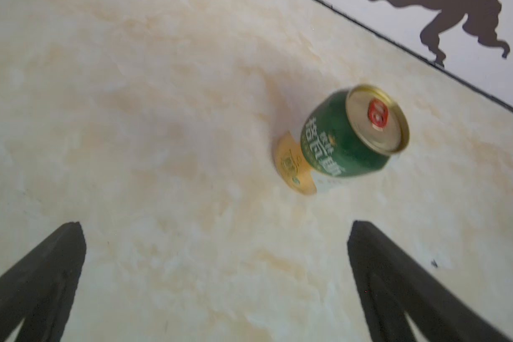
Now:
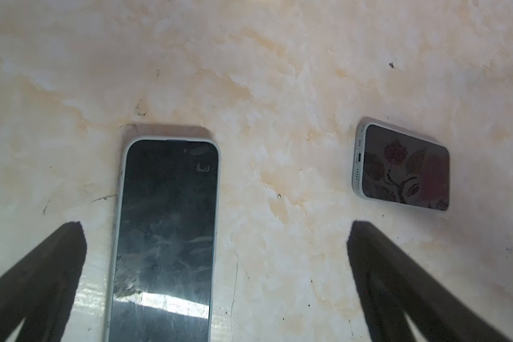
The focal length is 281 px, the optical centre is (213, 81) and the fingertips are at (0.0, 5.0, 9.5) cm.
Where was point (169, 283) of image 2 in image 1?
out of view
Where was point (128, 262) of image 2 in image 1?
out of view
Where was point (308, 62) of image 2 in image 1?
[333, 279]
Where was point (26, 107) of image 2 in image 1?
out of view
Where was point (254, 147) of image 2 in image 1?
out of view
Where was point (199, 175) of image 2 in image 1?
out of view
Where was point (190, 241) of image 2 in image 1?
out of view
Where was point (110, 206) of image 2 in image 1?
out of view
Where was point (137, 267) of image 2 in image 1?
out of view
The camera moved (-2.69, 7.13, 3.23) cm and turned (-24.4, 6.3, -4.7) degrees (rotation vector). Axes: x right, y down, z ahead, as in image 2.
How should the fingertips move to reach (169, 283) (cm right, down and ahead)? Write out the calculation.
In image 1: out of view, so can't triangulate
Estimated depth ≈ 20.0 cm
Right of the camera ≈ -3.2 cm
Down from the camera ≈ 13.5 cm
Offset = (right, down, depth) − fingertips = (-3.2, 13.5, 20.0) − (0.0, 5.0, 9.5) = (-3.2, 8.5, 10.5) cm
If I closed now, would that point be between the fingertips? no
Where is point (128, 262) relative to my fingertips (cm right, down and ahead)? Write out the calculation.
In image 1: out of view, so can't triangulate
Estimated depth ≈ 19.1 cm
Right of the camera ≈ -5.8 cm
Down from the camera ≈ 11.6 cm
Offset = (right, down, depth) − fingertips = (-5.8, 11.6, 19.1) − (0.0, 5.0, 9.5) = (-5.8, 6.6, 9.6) cm
If I closed now, would that point be between the fingertips? no
